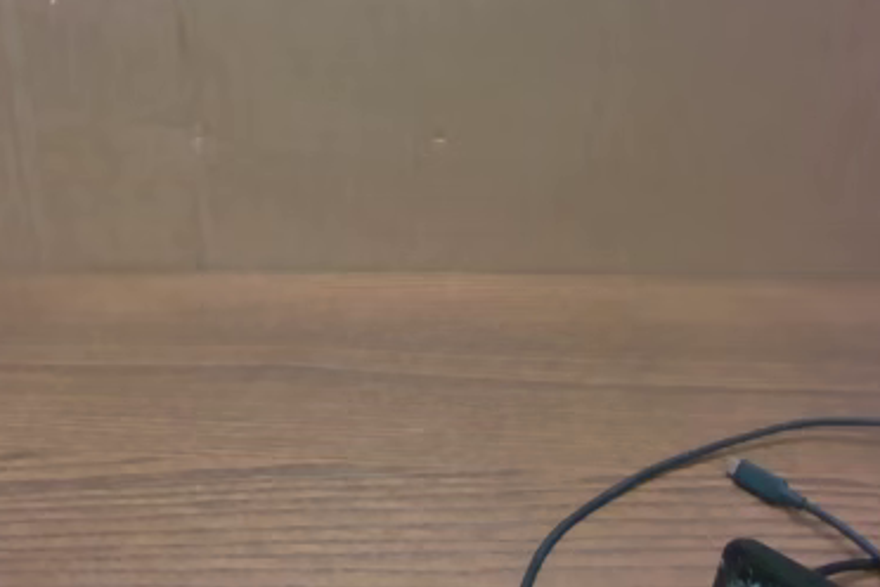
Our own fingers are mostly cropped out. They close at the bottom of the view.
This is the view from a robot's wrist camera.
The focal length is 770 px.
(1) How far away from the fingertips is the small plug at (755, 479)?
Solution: 35.6 centimetres
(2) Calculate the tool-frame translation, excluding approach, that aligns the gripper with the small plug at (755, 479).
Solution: right 20.5 centimetres / down 17.0 centimetres
